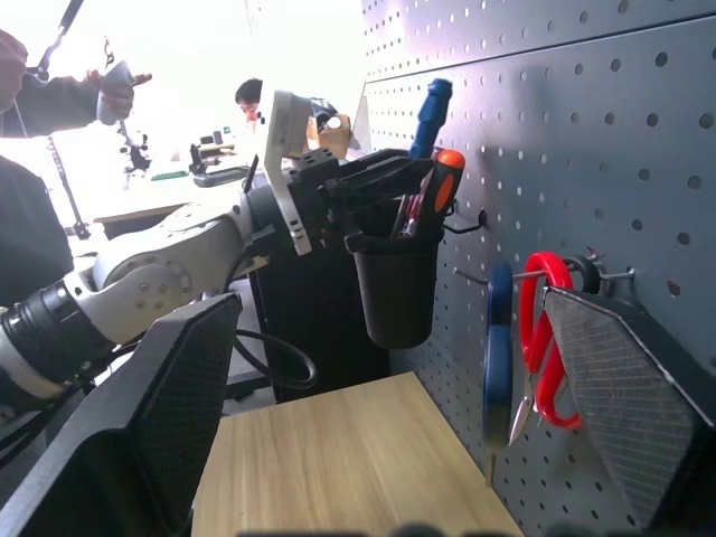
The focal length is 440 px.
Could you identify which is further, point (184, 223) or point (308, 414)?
point (308, 414)

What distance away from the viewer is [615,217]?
0.723 ft

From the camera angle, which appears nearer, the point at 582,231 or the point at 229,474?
the point at 582,231

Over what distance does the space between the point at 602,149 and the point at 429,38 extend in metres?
0.236

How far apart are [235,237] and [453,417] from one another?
33.5 centimetres

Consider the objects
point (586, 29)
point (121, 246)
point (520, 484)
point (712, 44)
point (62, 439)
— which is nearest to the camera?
point (62, 439)

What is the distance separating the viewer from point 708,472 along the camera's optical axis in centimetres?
6.2

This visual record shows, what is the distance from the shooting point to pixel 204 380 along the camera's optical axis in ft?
0.265

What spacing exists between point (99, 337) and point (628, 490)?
0.281 meters

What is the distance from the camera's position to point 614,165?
0.215 metres

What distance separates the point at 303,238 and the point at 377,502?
0.276m

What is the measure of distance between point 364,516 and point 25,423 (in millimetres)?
285

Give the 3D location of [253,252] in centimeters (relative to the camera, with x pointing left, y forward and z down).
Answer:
(6.8, 30.7, -1.1)

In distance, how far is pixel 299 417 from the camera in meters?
0.552

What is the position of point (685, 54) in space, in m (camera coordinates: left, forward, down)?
(-0.132, 0.172, -0.085)

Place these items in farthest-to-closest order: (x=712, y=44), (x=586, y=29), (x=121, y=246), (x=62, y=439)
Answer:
(x=121, y=246)
(x=586, y=29)
(x=712, y=44)
(x=62, y=439)

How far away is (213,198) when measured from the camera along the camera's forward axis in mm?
324

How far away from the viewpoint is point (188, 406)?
0.245 feet

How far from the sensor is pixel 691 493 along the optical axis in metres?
0.064

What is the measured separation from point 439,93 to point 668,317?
20.8 centimetres

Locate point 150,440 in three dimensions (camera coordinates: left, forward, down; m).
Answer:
(0.029, 0.064, 0.025)

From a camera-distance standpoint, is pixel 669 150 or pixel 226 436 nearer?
pixel 669 150

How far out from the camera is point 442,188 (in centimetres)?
31.5
